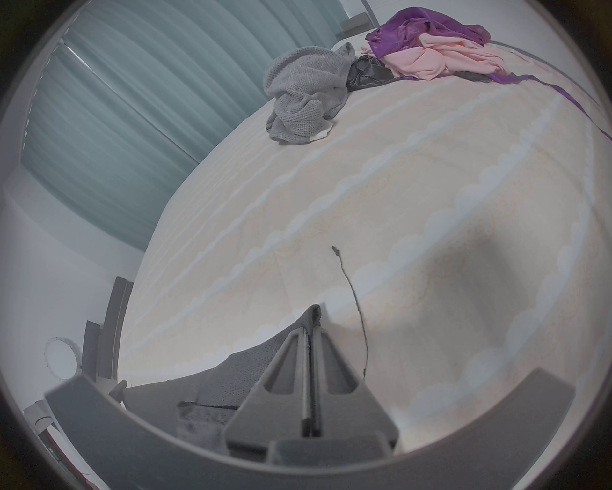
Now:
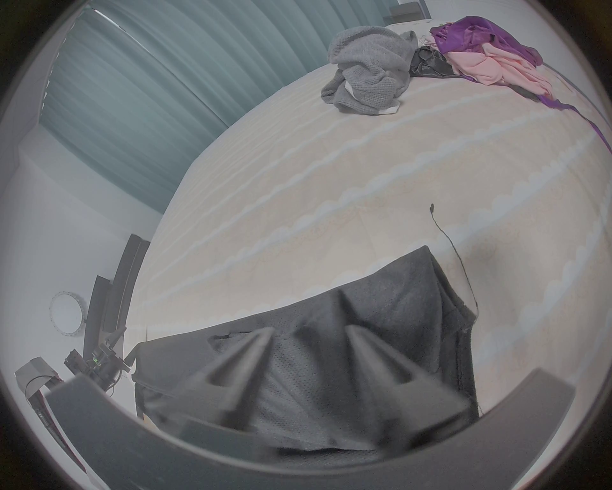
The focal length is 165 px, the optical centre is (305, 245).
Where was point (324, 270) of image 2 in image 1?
[248, 323]
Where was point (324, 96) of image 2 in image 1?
[268, 128]
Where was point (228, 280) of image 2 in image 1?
[185, 329]
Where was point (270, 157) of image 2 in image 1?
[220, 200]
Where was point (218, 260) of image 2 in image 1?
[178, 309]
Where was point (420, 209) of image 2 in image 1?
[334, 249]
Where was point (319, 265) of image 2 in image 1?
[245, 317]
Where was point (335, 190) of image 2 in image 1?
[261, 235]
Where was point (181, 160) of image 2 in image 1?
[158, 199]
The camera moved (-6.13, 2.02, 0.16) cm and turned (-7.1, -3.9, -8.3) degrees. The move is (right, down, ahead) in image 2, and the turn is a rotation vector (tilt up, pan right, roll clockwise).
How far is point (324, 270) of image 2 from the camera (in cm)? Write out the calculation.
In image 1: (248, 323)
Lens distortion: too large to triangulate
Depth by eye: about 13.3 cm
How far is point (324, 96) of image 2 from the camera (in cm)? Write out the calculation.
In image 1: (268, 128)
Lens distortion: too large to triangulate
Depth by eye: about 28.5 cm
